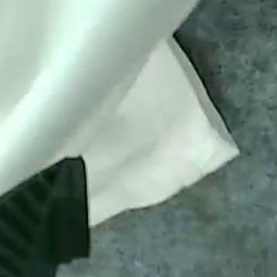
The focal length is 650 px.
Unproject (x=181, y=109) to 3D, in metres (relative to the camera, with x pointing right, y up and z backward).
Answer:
(0.012, 0.008, -0.181)

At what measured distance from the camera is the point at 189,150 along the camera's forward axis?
18.7 cm

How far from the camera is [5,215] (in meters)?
0.115

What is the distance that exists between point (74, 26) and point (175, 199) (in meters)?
0.098

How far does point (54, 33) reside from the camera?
0.122 metres

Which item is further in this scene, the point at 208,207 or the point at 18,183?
the point at 208,207

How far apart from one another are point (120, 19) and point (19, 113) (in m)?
0.027

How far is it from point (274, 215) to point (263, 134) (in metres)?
0.029

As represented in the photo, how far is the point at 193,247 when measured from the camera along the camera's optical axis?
0.218 metres

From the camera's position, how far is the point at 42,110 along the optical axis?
125 millimetres

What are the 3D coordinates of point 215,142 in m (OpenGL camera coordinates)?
(0.022, -0.001, -0.186)

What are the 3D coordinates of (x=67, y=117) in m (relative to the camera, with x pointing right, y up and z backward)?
(-0.014, 0.004, -0.131)

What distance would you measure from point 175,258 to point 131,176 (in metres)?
0.043

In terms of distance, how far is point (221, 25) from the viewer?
18.2cm

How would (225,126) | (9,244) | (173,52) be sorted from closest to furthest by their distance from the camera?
(9,244) → (173,52) → (225,126)

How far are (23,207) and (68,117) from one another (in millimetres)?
22

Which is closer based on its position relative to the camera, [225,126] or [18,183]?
[18,183]

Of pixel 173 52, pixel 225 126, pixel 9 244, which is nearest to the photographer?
pixel 9 244

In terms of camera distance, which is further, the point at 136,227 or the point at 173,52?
the point at 136,227

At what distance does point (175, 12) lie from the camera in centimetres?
14.0

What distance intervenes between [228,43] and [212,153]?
32mm

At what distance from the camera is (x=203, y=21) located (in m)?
0.181

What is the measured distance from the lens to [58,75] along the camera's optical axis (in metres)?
0.124
